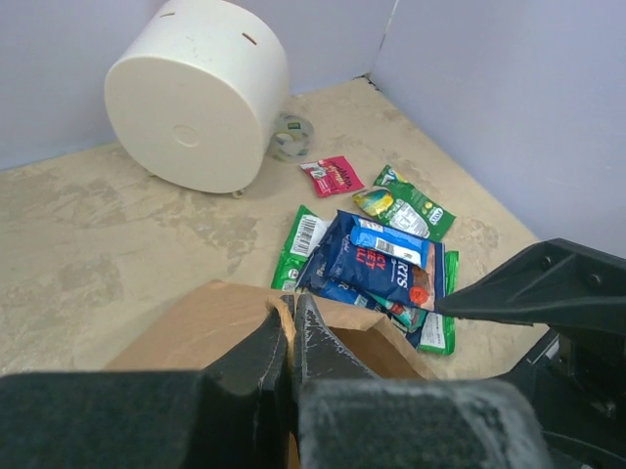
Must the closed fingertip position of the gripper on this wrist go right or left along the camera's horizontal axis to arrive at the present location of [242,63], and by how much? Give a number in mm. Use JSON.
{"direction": "left", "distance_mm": 91}

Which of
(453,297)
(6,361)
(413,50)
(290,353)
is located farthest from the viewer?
(413,50)

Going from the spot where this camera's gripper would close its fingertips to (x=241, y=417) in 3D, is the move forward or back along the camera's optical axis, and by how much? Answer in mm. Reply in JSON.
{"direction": "back", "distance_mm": 103}

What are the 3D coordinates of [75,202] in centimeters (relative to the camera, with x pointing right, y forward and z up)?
(-37.8, 58.9, 5.5)

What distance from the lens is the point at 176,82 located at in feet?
1.542

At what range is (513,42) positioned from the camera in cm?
70.6

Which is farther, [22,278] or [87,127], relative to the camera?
[87,127]

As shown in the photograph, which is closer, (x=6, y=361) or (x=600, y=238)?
(x=6, y=361)

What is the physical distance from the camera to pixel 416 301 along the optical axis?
557 mm

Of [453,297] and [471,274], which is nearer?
[453,297]

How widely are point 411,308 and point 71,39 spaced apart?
62.1cm

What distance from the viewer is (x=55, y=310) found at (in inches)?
19.43

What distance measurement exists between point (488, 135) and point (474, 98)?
0.278 feet

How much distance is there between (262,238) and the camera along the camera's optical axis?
628 mm

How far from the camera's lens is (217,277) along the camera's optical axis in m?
0.570

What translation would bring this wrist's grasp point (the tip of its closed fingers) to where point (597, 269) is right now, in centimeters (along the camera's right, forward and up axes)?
(15.3, 4.7, 0.9)

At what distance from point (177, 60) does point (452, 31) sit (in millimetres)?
608

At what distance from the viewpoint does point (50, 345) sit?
0.469 meters

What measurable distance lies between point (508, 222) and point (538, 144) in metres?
0.164

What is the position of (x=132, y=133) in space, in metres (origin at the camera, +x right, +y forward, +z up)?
(-0.272, 0.554, 0.153)

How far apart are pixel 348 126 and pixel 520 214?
0.425 meters

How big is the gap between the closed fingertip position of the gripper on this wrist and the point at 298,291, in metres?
0.423

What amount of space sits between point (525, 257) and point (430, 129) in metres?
0.771

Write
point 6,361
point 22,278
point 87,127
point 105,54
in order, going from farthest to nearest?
point 87,127 > point 105,54 > point 22,278 > point 6,361

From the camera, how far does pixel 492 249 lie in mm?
732

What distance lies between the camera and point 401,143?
0.856 metres

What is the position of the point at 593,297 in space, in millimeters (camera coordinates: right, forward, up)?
(134, 182, -29)
